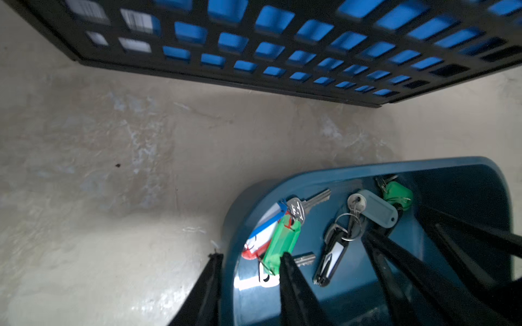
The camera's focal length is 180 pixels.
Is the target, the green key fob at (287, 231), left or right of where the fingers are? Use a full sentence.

To reach the green key fob at (287, 231), the hand has to go right.

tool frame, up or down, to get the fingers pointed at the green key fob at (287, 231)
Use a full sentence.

For pointing at the green key fob at (287, 231), the required vertical shift in the gripper's frame is down.

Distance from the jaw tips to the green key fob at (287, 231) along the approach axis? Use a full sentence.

In the pointing direction, the distance still to close between the jaws and the green key fob at (287, 231) is 4.0 centimetres.

